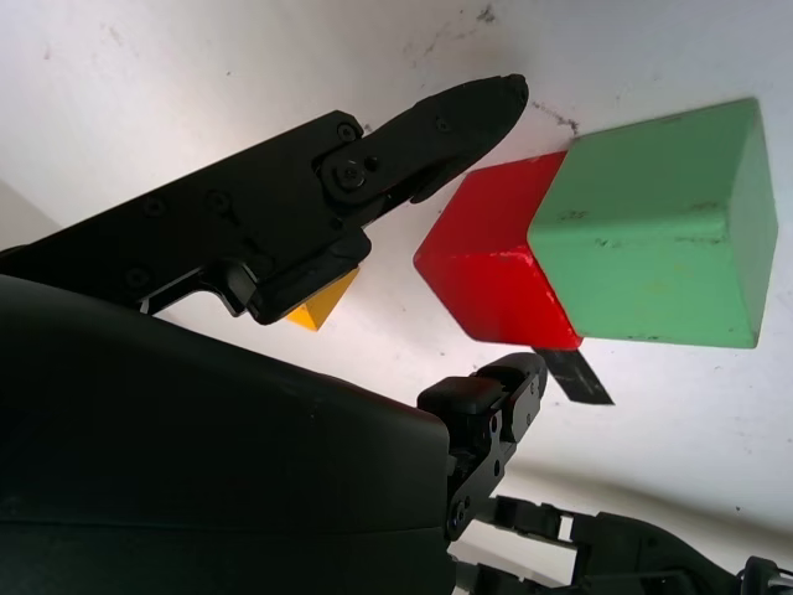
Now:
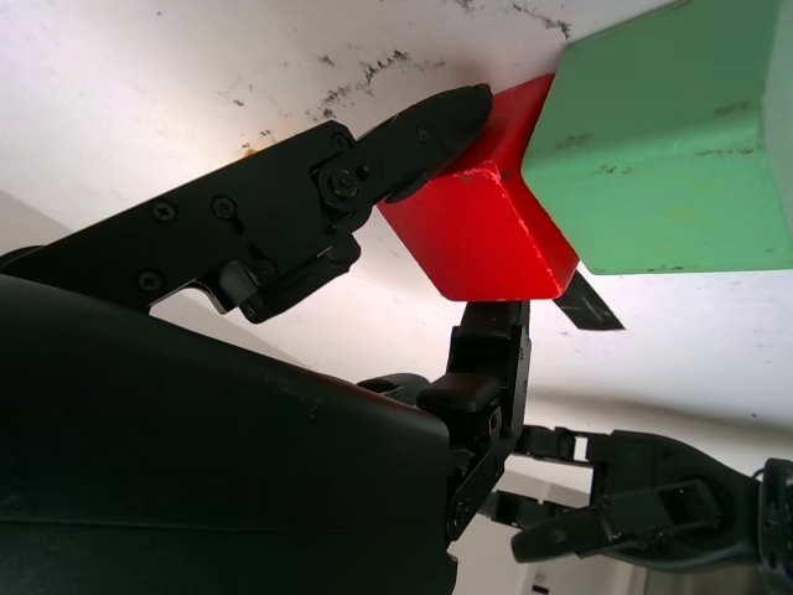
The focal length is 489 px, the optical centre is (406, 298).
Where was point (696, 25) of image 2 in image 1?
[682, 137]
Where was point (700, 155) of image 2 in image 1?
[677, 239]
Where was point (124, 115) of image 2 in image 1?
[173, 153]
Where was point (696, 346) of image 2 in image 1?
[682, 429]
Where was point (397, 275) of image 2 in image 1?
[401, 330]
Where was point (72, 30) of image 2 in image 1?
[146, 77]
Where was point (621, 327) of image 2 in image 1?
[610, 402]
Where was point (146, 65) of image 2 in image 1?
[205, 112]
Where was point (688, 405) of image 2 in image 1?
[673, 492]
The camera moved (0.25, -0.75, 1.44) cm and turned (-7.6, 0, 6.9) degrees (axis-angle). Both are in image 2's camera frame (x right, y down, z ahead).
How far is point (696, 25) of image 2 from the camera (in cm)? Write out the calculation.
In image 1: (682, 137)
Lens distortion: small
Without the rotation = (682, 137) rotated by (7.6, 0, -6.9) degrees = (672, 27)
Disparity in x = 672 - 696 = -24 px
Pixels from centre = 672 - 406 = 266 px
Depth = (focal length * move right - pixels from centre * move ahead) / disparity = (489 * 0.25 - 266 * 1.44) / (-24) = (122.25 - 383.04) / (-24) = -260.79 / (-24) = 10.9 cm
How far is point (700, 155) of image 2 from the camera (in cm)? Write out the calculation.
In image 1: (677, 239)
Lens distortion: small
Without the rotation = (677, 239) rotated by (7.6, 0, -6.9) degrees = (672, 138)
Disparity in x = 672 - 700 = -28 px
Pixels from centre = 672 - 406 = 266 px
Depth = (focal length * move right - pixels from centre * move ahead) / disparity = (489 * 0.25 - 266 * 1.44) / (-28) = (122.25 - 383.04) / (-28) = -260.79 / (-28) = 9.3 cm
